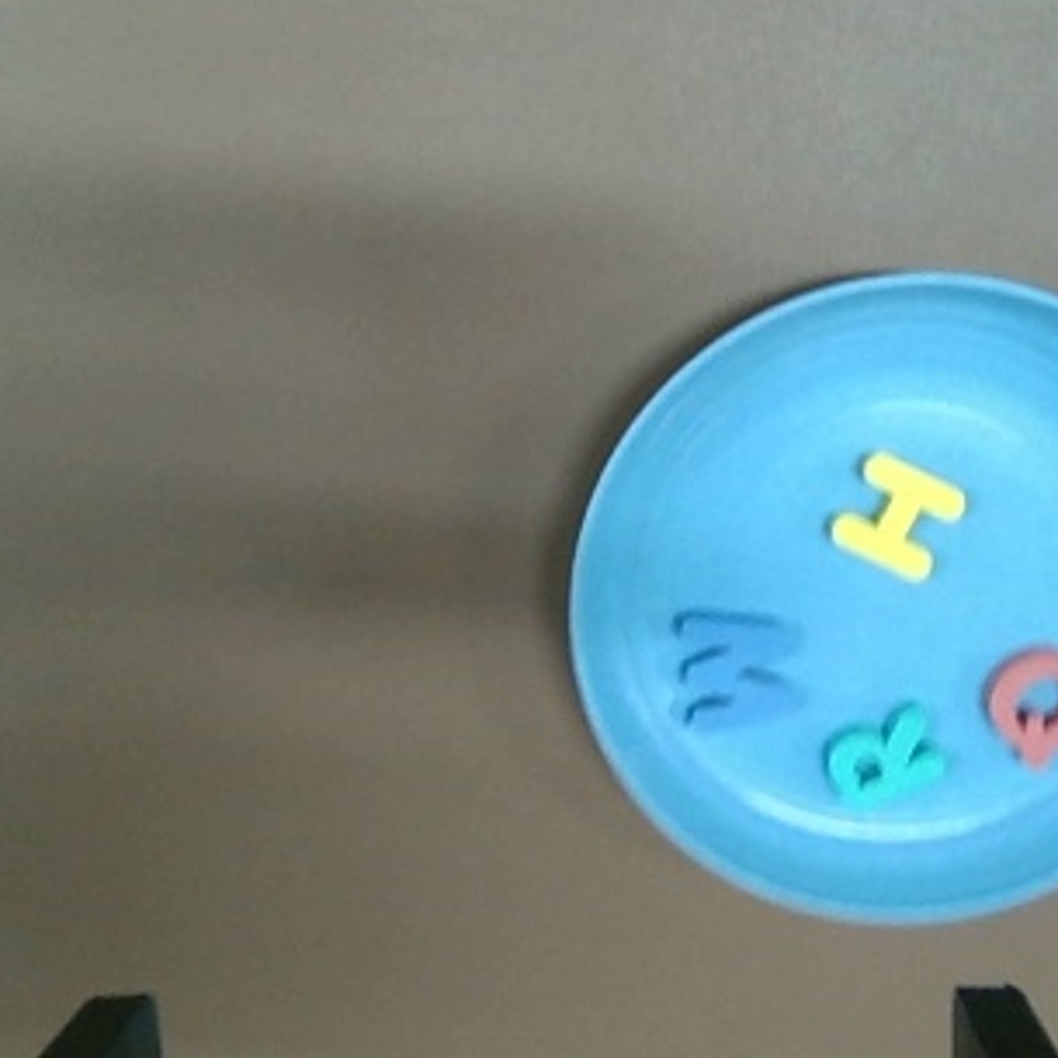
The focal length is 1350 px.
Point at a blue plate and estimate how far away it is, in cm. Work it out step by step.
Location: (914, 567)
Endpoints: (914, 275), (914, 920)
Span in pixels = 920 - 275 = 645 px
True span: about 19.5 cm
Depth = focal length * true span / span in pixels = 1350 * 19.5 / 645 = 40.8 cm
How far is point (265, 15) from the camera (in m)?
0.37
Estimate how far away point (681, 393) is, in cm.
37.3
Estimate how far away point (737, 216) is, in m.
0.38
